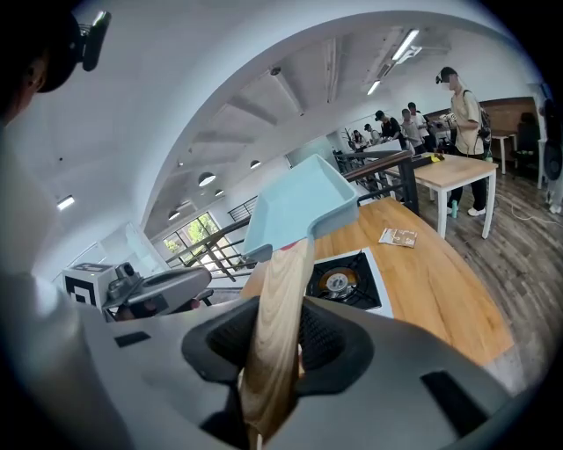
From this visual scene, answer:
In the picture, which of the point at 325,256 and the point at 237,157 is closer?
the point at 325,256

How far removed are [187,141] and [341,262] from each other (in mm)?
1849

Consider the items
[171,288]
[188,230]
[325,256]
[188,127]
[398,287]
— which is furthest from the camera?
[188,230]

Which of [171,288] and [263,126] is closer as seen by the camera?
[171,288]

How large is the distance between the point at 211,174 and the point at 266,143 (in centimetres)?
365.0

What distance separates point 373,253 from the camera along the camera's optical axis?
0.483m

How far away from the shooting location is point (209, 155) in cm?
419.4

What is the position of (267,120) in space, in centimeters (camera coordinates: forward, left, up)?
(421.5, 54.2, 406.4)

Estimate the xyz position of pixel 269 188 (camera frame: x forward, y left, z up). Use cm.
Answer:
(25.3, 2.5, 7.8)

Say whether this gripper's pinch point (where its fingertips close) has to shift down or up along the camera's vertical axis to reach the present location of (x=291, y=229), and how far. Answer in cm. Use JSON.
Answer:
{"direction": "up", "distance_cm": 5.1}

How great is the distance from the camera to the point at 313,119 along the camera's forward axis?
4.629 m

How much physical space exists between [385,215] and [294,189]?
0.673 meters

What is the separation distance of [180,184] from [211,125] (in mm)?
2805

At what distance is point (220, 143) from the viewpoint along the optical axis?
3.865 m

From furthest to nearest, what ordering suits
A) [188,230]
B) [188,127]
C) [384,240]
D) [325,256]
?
[188,230], [188,127], [325,256], [384,240]

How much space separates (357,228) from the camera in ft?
2.238

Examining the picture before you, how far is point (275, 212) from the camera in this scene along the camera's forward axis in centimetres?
22.8

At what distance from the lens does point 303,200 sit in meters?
0.204

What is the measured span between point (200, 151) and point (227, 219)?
12.700 feet

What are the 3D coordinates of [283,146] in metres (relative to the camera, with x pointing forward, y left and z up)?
(5.458, -0.067, 3.707)

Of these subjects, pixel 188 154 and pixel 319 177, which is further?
pixel 188 154

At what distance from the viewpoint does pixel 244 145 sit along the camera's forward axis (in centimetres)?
502.6

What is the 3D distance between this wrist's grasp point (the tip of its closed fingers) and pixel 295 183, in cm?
19.7

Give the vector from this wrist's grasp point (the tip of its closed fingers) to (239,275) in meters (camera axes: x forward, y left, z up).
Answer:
(1.825, 0.645, -0.674)

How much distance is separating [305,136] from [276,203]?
20.870ft

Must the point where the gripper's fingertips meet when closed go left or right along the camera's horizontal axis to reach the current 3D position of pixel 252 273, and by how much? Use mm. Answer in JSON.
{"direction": "left", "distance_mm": 177}

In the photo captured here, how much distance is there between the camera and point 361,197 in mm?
947
